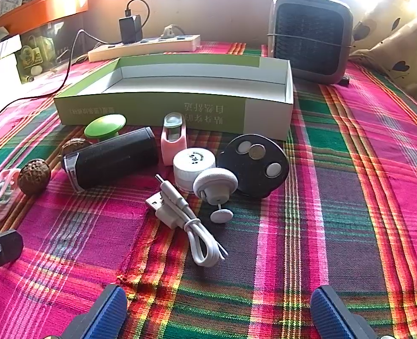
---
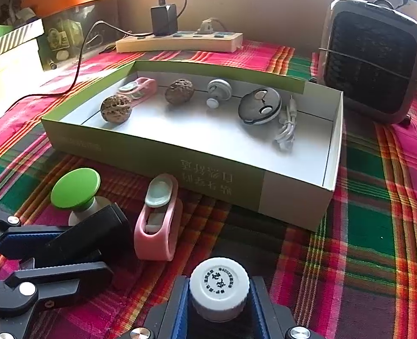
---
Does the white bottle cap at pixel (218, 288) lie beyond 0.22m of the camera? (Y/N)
N
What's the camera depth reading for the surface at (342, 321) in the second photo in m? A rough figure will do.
0.10
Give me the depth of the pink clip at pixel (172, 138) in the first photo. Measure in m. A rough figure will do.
0.19
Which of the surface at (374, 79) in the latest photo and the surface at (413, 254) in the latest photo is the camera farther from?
surface at (374, 79) in the latest photo
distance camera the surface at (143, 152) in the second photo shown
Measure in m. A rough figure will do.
0.17
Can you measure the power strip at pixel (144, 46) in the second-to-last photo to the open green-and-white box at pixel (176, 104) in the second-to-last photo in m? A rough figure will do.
0.38
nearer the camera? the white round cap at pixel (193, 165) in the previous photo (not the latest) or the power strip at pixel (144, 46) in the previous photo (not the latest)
white round cap
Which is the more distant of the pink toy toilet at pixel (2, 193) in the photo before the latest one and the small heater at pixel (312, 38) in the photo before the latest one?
small heater
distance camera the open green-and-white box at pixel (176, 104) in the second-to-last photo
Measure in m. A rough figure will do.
0.22
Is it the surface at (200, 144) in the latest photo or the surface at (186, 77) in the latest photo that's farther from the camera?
surface at (186, 77) in the latest photo
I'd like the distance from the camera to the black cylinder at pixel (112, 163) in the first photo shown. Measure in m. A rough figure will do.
0.17
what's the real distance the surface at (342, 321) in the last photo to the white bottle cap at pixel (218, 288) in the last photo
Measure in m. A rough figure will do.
0.07
